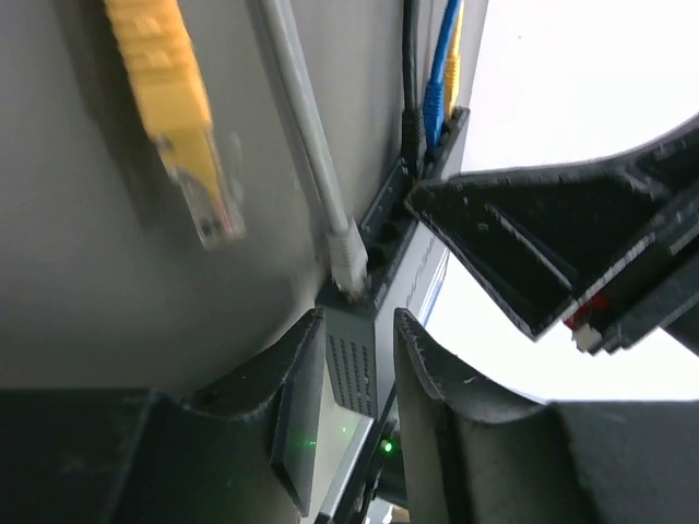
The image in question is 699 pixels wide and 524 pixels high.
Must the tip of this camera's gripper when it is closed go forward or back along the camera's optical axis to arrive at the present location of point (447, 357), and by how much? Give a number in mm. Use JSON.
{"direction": "back", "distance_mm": 52}

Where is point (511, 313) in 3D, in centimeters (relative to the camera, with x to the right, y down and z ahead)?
(6.0, 2.0, 16.4)

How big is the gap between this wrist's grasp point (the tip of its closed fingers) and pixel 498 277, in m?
0.064

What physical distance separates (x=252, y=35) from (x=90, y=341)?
0.224ft

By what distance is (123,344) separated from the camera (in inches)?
3.12

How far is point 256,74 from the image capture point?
0.310 feet

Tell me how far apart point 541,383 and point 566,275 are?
0.611 meters

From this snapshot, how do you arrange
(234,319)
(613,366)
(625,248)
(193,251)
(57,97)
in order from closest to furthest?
(57,97)
(193,251)
(234,319)
(625,248)
(613,366)

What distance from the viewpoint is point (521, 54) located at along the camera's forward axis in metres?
0.434

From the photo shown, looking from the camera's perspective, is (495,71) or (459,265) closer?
(495,71)

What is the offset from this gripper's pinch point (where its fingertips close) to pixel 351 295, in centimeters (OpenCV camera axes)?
(-0.3, -0.6, 1.8)

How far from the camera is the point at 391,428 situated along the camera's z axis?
1.243ft

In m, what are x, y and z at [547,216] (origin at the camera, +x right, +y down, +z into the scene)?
(0.073, -0.017, 0.161)

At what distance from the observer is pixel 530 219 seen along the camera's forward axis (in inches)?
6.48

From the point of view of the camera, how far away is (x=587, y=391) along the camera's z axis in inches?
26.17

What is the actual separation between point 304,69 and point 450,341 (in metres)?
0.660

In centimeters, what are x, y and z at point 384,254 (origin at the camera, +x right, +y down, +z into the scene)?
(1.3, -0.3, 18.4)

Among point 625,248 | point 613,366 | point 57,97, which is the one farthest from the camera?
point 613,366

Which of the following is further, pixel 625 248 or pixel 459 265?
pixel 459 265

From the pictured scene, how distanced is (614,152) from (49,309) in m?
0.527

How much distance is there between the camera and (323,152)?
0.119m

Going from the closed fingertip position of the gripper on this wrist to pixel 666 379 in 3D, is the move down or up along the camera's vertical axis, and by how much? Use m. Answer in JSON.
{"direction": "down", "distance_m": 0.147}

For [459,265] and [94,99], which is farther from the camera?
[459,265]

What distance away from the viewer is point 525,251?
166 mm

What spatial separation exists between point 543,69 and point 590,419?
1.600 feet

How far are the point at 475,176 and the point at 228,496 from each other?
0.504 feet

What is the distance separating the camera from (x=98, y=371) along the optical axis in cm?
7.5
